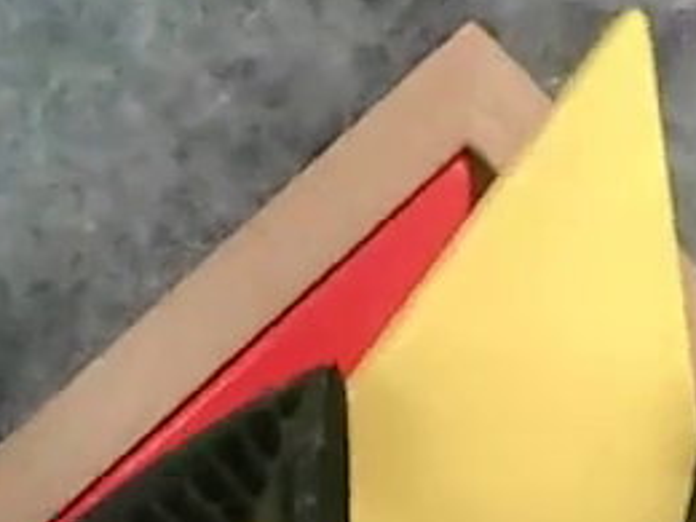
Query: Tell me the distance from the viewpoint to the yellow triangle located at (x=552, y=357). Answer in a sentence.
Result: From where the picture was taken, the yellow triangle located at (x=552, y=357) is about 13.0 cm away.
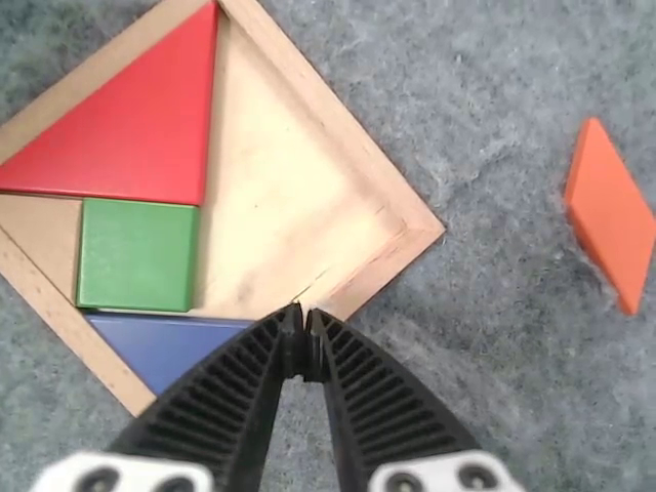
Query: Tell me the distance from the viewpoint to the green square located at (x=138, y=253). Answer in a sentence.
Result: From where the picture was taken, the green square located at (x=138, y=253) is about 15.6 cm away.
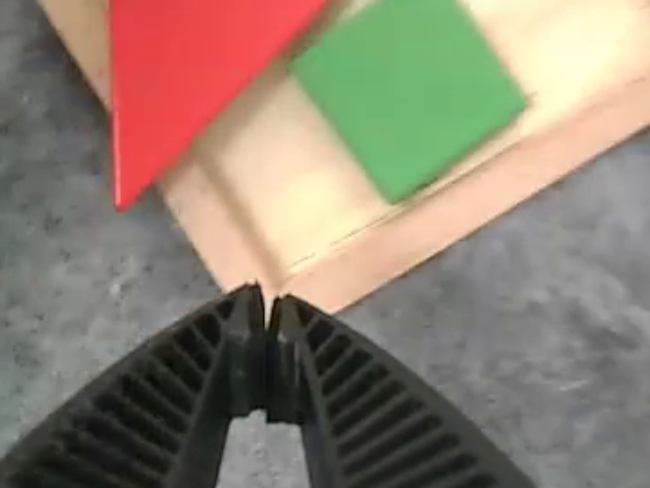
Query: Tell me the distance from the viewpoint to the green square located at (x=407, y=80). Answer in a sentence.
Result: From where the picture was taken, the green square located at (x=407, y=80) is about 15.8 cm away.
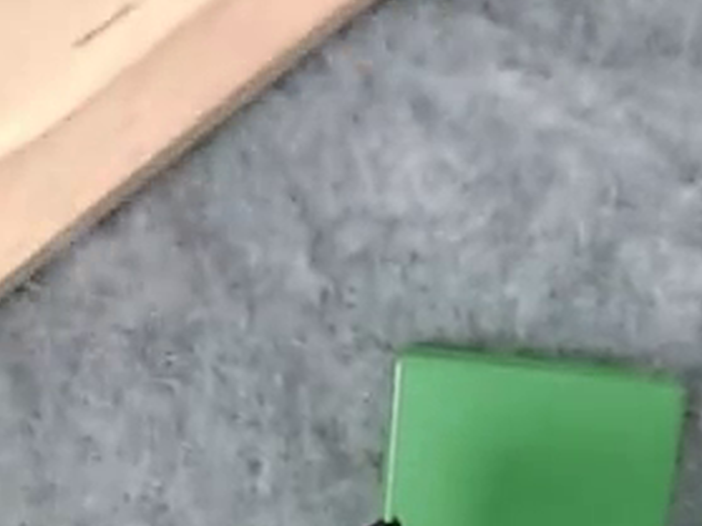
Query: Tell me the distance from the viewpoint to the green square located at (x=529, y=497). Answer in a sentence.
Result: From where the picture was taken, the green square located at (x=529, y=497) is about 13.9 cm away.
